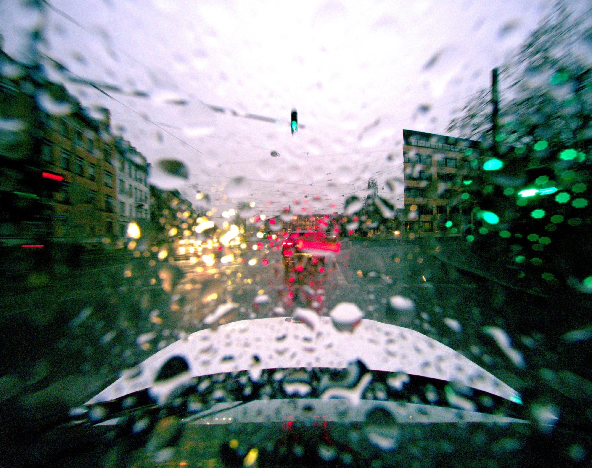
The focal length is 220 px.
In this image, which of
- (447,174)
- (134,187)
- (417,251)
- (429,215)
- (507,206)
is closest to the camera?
(507,206)

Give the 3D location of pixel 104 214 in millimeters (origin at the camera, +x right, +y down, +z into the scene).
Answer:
(-26736, -2518, 30283)

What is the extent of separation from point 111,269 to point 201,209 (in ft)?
173

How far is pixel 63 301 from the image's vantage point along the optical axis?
200 inches

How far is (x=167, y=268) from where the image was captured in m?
9.68

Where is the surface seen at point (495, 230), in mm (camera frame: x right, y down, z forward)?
(9102, -128, 10312)

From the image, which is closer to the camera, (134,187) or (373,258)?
(373,258)

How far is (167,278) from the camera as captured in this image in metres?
7.51

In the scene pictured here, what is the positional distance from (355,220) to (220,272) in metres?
39.7

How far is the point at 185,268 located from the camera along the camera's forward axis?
9.43 m

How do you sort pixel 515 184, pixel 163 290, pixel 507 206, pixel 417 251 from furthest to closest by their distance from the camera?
pixel 417 251 > pixel 507 206 > pixel 515 184 > pixel 163 290

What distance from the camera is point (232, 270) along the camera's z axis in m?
8.69

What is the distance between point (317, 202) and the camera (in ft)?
29.0

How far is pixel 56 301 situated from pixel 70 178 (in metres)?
28.2

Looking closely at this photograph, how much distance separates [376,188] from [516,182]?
50694 millimetres

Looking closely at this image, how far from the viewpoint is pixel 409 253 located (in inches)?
551

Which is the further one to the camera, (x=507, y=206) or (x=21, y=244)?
(x=21, y=244)

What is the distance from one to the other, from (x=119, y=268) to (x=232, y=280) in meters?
6.47

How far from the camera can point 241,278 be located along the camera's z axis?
7.04 metres

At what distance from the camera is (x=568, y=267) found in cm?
667

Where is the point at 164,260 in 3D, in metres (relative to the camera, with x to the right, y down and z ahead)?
(-8.14, 1.64, 13.26)

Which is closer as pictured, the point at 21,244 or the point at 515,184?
the point at 515,184

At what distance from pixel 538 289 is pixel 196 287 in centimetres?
915
